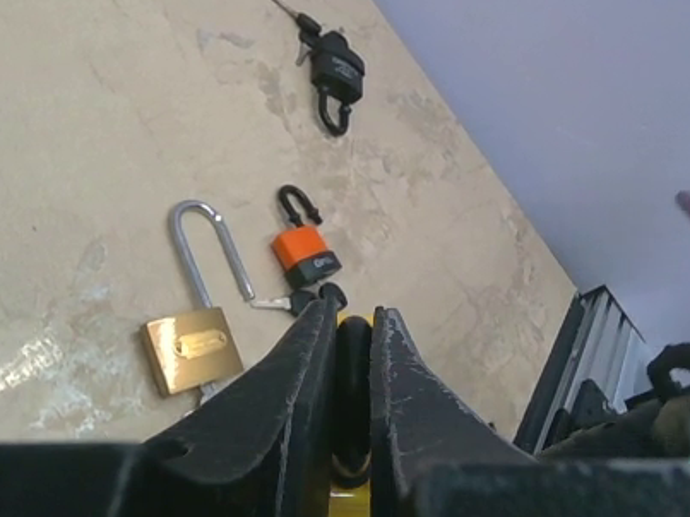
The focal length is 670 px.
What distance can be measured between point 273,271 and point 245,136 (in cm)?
12.2

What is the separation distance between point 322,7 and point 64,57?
1.133ft

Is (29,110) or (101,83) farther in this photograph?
(101,83)

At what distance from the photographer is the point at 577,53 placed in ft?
2.548

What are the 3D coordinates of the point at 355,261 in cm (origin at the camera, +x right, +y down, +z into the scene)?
(0.9, 0.2, 57.5)

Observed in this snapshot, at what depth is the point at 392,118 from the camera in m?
0.721

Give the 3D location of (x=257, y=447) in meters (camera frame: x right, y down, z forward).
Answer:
(-0.010, 0.021, 0.076)

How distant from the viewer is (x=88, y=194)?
428 mm

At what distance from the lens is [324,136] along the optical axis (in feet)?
2.049

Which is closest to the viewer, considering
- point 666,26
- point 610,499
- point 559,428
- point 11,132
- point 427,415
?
point 610,499

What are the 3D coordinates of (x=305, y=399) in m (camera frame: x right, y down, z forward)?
(-0.006, 0.021, 0.100)

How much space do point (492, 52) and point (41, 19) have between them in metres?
0.548

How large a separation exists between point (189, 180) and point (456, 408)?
423 mm

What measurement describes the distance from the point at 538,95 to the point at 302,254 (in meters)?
0.466

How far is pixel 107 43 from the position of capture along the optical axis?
1.612 feet

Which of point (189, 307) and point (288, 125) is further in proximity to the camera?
point (288, 125)

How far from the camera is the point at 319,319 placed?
13.6 cm

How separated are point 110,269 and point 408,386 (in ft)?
1.143

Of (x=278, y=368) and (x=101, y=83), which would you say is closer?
(x=278, y=368)

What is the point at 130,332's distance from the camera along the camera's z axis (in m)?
0.407

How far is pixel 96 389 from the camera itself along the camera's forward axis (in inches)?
14.94

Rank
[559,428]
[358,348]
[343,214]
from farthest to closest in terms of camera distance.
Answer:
[559,428], [343,214], [358,348]

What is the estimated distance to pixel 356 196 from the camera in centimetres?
61.7
